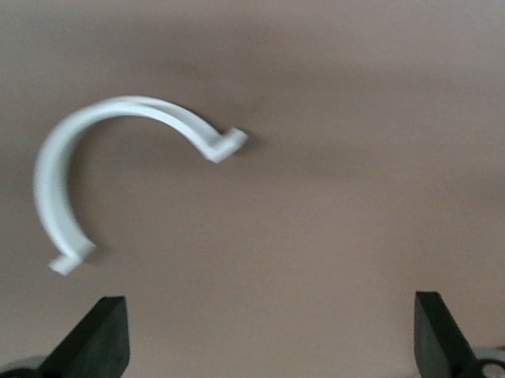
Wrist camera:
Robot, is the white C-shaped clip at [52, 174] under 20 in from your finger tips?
yes
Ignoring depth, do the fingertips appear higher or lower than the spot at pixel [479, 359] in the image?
higher
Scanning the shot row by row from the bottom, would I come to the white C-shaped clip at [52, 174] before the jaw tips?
no
